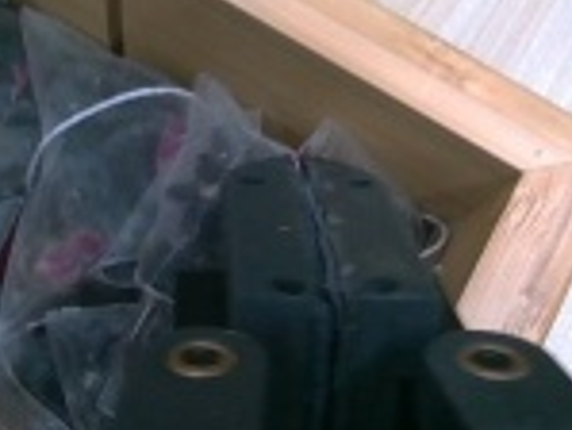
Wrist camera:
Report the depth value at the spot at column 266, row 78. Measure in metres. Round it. 0.13
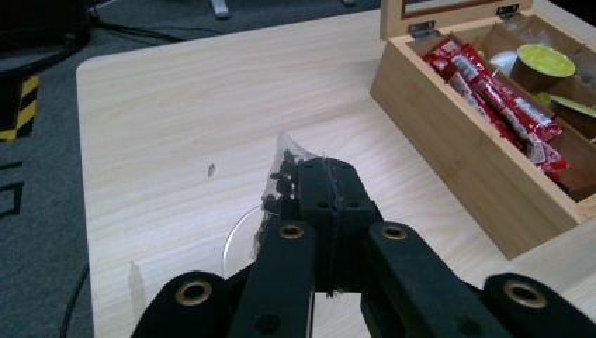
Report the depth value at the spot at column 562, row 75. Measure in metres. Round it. 0.29
